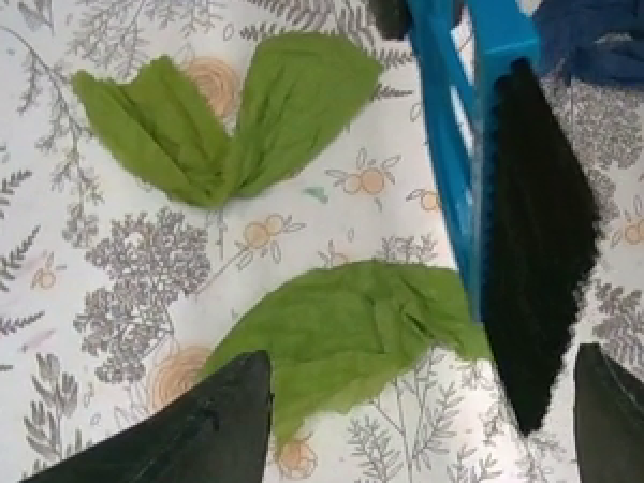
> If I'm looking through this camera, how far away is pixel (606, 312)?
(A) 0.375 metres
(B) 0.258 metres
(A)
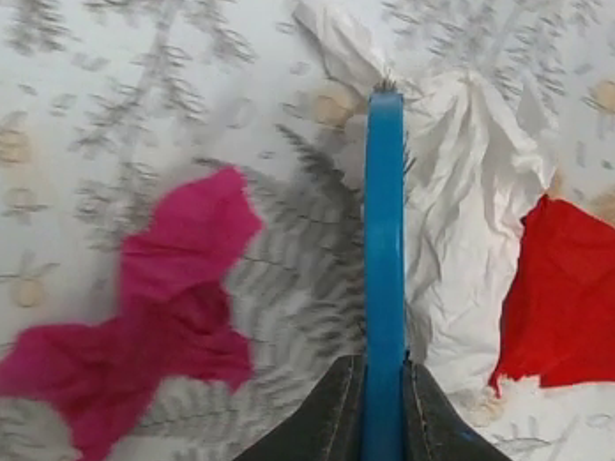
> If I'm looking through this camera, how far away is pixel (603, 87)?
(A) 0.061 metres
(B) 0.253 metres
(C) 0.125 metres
(B)
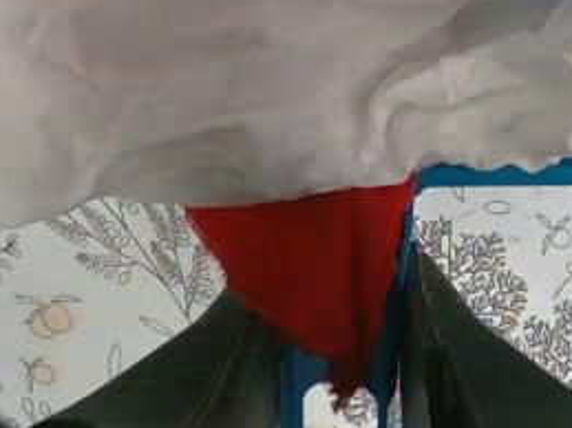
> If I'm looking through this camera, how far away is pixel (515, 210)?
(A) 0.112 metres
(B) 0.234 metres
(B)
